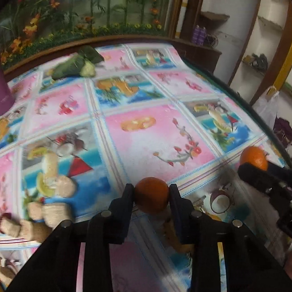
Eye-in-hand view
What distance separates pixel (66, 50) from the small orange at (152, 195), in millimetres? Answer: ~1199 millimetres
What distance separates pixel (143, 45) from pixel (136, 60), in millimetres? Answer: ~94 millimetres
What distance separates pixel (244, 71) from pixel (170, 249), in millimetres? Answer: ~1443 millimetres
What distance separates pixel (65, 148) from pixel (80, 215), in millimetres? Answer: ~90 millimetres
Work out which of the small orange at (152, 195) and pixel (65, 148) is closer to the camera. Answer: The small orange at (152, 195).
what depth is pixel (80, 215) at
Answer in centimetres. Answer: Its depth is about 11.5 centimetres.
